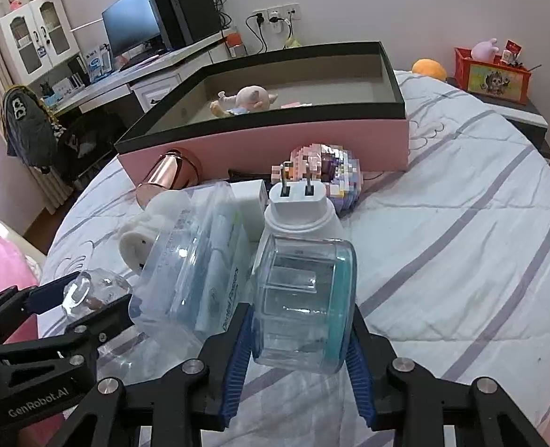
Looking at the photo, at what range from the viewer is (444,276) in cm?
14.3

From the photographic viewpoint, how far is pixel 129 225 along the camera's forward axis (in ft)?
0.55

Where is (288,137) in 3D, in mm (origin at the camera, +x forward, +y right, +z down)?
(219, 10, -67)

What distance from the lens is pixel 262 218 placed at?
18.6 cm

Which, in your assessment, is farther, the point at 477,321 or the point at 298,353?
the point at 477,321

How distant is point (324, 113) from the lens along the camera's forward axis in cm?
19.9

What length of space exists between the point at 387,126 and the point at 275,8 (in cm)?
140.1

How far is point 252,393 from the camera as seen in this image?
0.13 m

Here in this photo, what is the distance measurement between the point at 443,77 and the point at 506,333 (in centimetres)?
114.3

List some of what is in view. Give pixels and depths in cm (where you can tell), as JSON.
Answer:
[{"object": "clear teal-tinted plastic box", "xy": [305, 299]}, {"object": "red box", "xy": [491, 78], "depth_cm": 82.6}, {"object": "round bed", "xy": [465, 247], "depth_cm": 15.0}, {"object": "white plug", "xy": [301, 209], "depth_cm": 13.8}]

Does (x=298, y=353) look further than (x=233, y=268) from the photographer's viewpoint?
No

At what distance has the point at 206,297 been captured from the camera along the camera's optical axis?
0.427ft

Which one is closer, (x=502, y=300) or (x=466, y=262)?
(x=502, y=300)

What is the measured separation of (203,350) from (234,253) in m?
0.08

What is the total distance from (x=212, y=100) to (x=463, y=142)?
14.46 inches

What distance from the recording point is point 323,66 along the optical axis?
14.68 inches

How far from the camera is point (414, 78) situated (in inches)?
13.31

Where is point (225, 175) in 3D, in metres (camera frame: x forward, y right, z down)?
(0.263, -0.046, -0.045)
